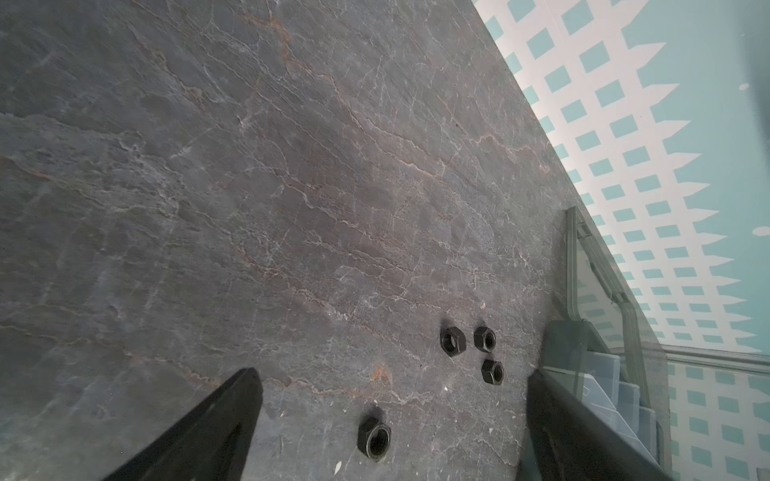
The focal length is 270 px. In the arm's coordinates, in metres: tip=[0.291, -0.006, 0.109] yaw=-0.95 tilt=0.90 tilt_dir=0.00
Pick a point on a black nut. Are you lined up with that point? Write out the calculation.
Black nut: at (373, 431)
Spot straight below the gripper: (294, 347)
Error right in the picture ≈ 0.054 m
Error up in the picture ≈ -0.055 m
Picture right, in the arm's axes = (cos(yaw), sin(yaw)) = (cos(-0.95), sin(-0.95)) = (0.582, -0.813)
Picture up, in the arm's axes = (-sin(yaw), cos(yaw)) = (0.813, 0.582)
Move = error right × picture right + error up × picture up = 0.054 × (0.582, -0.813) + (-0.055) × (0.813, 0.582) = (-0.013, -0.076) m
New position = tip + move = (0.291, -0.006) + (-0.013, -0.076) = (0.278, -0.082) m
Length of the move = √((-0.013)² + (-0.076)²) = 0.077 m
Lined up (within 0.02 m)? 0.077 ≥ 0.02, so no
